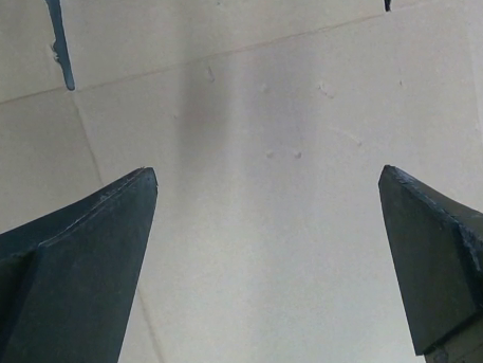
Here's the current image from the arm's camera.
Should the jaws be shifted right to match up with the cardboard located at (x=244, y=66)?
no
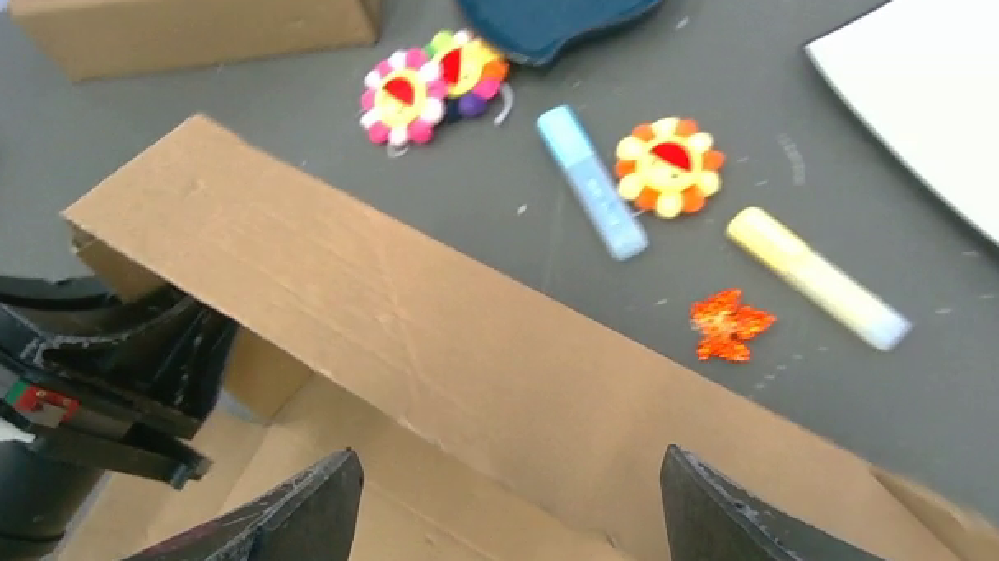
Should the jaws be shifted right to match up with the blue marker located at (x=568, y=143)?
yes
